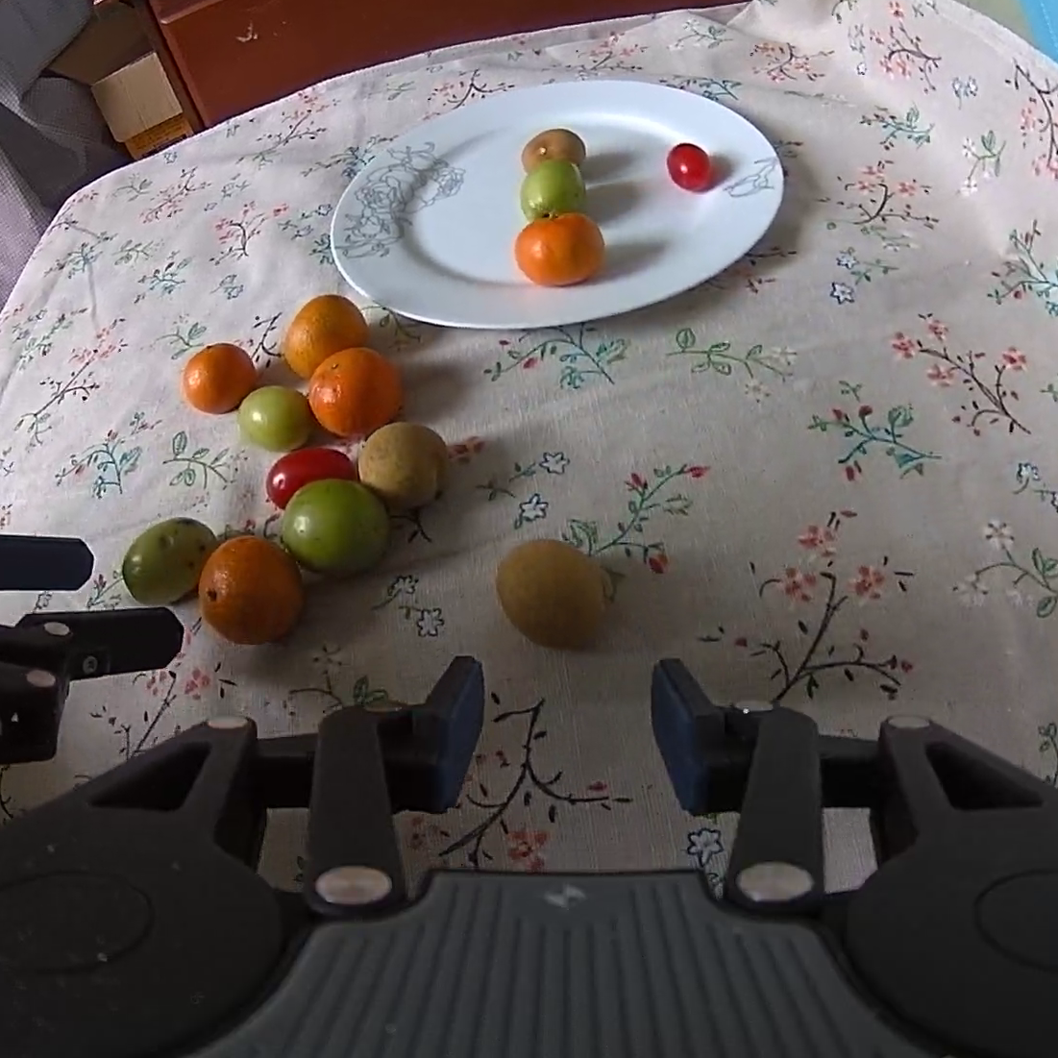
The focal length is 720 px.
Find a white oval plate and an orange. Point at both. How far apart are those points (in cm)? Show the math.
White oval plate: pixel (426, 227), depth: about 30.8 cm
Orange: pixel (356, 387), depth: about 23.4 cm
Gap in the image plane: about 8.9 cm
Depth gap = 30.8 - 23.4 = 7.4 cm
Straight-line distance = sqrt(gap in the image plane^2 + depth gap^2) = sqrt(8.9^2 + 7.4^2) = 11.6 cm
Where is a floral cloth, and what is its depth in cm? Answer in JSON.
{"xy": [992, 453], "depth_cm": 20.7}
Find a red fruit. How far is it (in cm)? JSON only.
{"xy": [308, 465], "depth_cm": 22.6}
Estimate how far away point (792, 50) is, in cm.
37.2
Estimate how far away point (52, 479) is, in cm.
26.6
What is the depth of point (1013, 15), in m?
0.20
